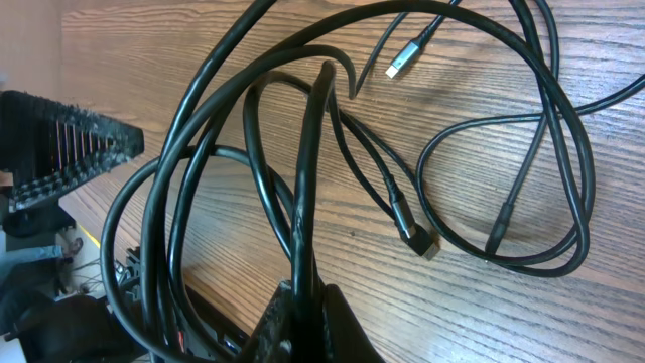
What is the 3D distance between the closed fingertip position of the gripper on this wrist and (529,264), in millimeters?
172

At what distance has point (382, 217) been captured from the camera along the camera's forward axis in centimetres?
26.8

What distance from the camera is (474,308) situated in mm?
229

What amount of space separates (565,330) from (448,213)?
9.6 cm

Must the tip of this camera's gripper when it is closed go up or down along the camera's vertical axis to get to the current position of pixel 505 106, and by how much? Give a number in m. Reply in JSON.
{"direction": "up", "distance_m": 0.082}

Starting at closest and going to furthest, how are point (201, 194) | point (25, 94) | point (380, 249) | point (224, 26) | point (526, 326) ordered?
point (25, 94) → point (526, 326) → point (380, 249) → point (224, 26) → point (201, 194)

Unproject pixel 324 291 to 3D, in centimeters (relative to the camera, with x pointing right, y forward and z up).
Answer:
(0.1, 8.5, -2.9)

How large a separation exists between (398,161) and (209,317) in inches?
12.15

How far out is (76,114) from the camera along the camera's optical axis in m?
0.186

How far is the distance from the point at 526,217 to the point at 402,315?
120mm

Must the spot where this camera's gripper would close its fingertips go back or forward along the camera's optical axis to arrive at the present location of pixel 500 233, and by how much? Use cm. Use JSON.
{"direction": "forward", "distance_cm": 11.9}

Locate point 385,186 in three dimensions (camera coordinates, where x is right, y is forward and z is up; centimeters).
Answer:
(5.3, 26.4, -0.5)

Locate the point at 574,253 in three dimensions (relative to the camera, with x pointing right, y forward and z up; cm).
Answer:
(14.7, 18.7, -4.3)

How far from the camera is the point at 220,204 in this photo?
0.396 meters

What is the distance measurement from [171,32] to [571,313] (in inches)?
20.07

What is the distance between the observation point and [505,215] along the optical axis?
21.2 cm

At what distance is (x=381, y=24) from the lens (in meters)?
0.258

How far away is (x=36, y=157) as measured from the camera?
183mm

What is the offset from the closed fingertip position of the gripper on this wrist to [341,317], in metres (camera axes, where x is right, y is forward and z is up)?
(0.005, -0.022, 0.004)

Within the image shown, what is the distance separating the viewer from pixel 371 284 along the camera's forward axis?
0.277 m

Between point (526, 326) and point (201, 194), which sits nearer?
point (526, 326)

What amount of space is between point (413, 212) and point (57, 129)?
238 millimetres

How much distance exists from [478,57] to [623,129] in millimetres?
91

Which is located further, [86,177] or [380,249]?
[380,249]

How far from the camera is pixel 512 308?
21.5cm

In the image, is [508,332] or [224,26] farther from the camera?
[224,26]

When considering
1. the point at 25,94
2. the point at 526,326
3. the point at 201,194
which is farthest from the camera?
the point at 201,194
